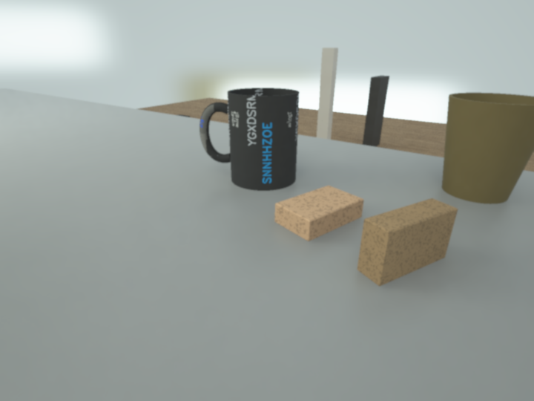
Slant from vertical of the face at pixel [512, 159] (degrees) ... 8
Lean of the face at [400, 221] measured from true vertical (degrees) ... 90
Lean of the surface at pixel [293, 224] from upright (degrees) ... 0
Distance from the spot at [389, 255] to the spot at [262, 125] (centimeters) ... 17
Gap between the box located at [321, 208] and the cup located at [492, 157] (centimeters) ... 11
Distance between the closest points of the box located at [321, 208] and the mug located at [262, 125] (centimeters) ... 5
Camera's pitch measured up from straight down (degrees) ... 65
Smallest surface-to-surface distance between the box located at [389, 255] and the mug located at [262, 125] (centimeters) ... 14
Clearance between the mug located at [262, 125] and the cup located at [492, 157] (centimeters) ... 14
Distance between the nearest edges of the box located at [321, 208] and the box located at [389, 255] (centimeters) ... 4
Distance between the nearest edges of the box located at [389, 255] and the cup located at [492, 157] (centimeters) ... 10
